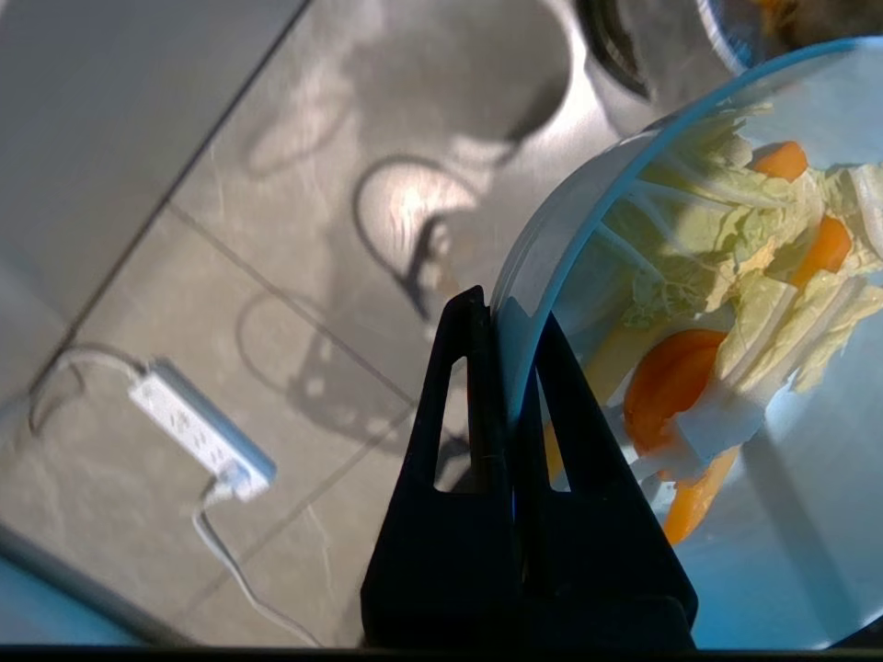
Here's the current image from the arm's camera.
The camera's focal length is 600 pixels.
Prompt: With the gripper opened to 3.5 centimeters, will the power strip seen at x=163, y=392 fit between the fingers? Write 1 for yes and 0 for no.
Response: 0

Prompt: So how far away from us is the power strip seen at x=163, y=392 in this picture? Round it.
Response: Its depth is about 74 centimeters.

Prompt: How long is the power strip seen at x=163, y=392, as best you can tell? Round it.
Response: It's 21 centimeters long.

